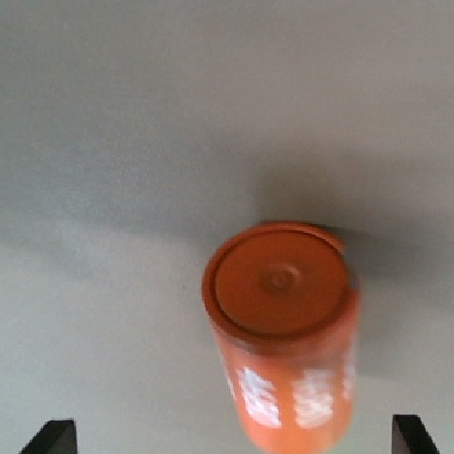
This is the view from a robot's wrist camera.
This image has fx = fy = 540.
Question: Could you tell me whether the orange cylinder near (x=281, y=293) would fit into a gap 1.8 cm wide?
[A] No
[B] Yes
Answer: [A] No

